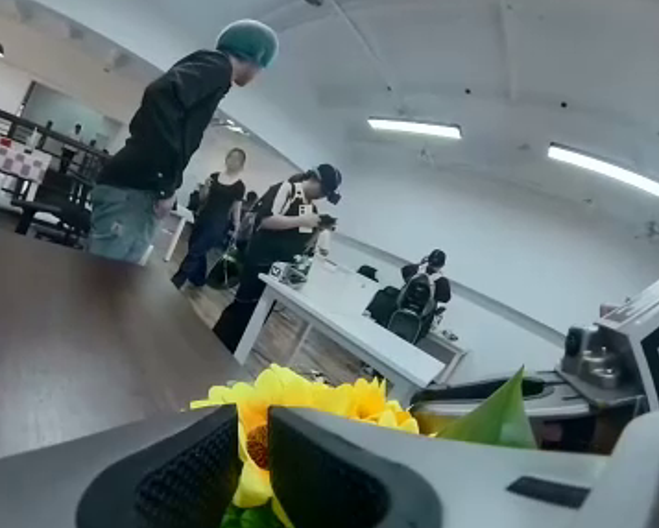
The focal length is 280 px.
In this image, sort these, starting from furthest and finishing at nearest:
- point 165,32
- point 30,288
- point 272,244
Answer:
point 165,32 > point 272,244 > point 30,288

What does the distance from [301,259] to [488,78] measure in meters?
2.87

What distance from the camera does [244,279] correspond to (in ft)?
4.92

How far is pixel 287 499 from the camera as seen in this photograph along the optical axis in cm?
8.4

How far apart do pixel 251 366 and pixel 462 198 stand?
3730 millimetres

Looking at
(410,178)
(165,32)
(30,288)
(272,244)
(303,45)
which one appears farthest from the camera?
(410,178)

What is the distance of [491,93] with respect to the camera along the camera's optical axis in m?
2.71

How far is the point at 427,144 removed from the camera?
4.11m

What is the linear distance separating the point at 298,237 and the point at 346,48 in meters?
2.81

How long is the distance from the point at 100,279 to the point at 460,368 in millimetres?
4098

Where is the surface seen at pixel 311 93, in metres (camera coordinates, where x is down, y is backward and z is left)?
(-2.670, -3.983, 0.186)

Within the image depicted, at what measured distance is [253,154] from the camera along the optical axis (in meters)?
5.40

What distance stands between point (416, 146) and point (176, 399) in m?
4.75

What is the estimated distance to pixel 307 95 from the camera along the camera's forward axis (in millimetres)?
3952

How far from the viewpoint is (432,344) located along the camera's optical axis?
10.049 feet

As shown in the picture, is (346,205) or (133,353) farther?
(346,205)

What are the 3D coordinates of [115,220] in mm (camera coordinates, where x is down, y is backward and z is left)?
(-138, -685, 649)

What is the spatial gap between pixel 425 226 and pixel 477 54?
95.11 inches

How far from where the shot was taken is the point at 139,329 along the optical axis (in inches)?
13.71

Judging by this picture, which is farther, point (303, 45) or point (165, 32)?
point (303, 45)

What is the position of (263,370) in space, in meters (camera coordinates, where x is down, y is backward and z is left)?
(0.813, -1.992, 0.479)

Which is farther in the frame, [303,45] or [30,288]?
[303,45]

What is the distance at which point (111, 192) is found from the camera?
665 mm
